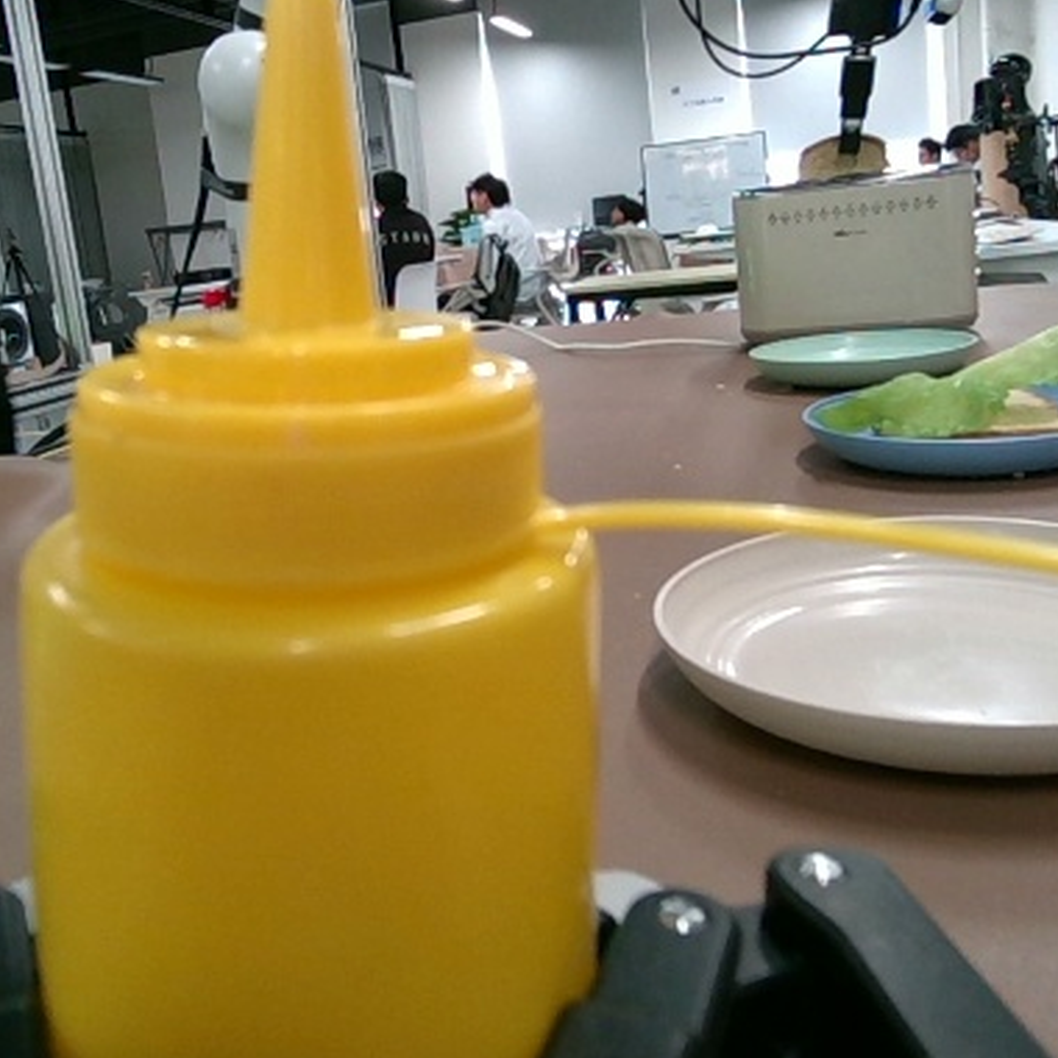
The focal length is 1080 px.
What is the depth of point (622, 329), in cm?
159.2
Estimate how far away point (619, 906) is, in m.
0.11
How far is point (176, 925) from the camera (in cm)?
8.0
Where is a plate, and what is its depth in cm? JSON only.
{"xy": [939, 664], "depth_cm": 37.3}
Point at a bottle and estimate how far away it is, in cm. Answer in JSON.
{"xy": [307, 650], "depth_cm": 7.8}
